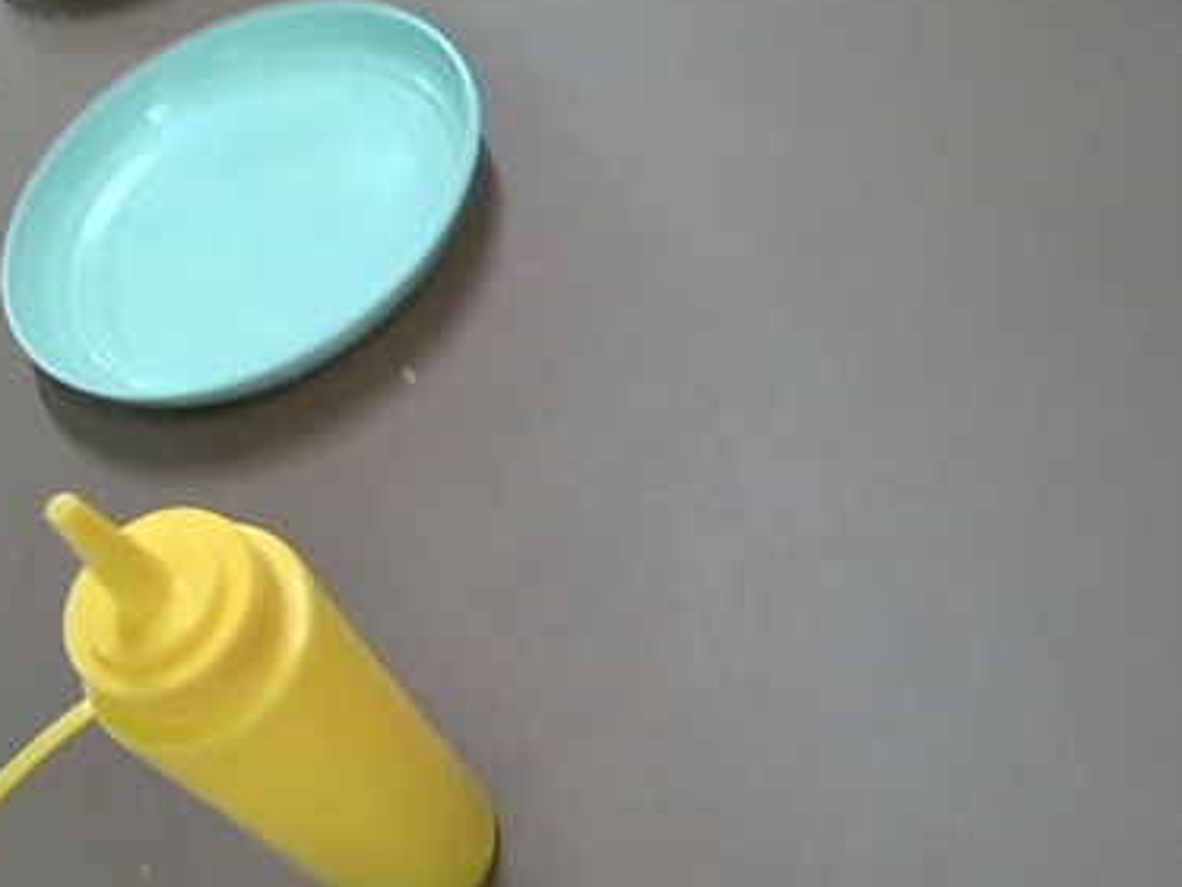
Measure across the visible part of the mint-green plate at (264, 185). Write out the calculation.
Real size ≈ 19.5 cm
Opposite edges: (23, 343), (466, 66)
Apparent size = sqrt((466 - 23)^2 + (343 - 66)^2) = 522 px
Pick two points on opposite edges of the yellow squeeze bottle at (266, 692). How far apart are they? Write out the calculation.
Real size ≈ 4.4 cm
Opposite edges: (196, 793), (329, 604)
Apparent size = sqrt((329 - 196)^2 + (793 - 604)^2) = 231 px
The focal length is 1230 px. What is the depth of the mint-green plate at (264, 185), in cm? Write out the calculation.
Depth = focal length * real size / apparent size = 1230 * 19.5 / 522 = 45.9 cm
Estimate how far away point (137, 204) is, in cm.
50.7
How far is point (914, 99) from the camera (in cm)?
41.1
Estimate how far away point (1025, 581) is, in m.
0.318
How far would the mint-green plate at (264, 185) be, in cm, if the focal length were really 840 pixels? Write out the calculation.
Depth = focal length * real size / apparent size = 840 * 19.5 / 522 = 31.4 cm
